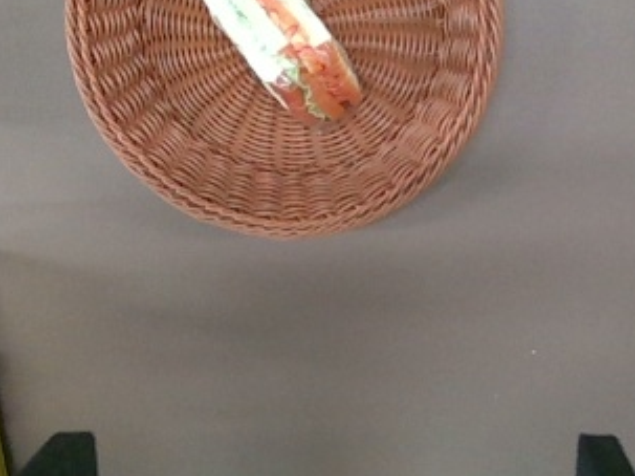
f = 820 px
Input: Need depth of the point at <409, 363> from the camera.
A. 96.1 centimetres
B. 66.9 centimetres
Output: B
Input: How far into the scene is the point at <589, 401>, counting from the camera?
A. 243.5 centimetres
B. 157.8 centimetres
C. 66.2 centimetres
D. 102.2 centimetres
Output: C
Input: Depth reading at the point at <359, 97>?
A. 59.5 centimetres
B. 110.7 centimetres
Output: A
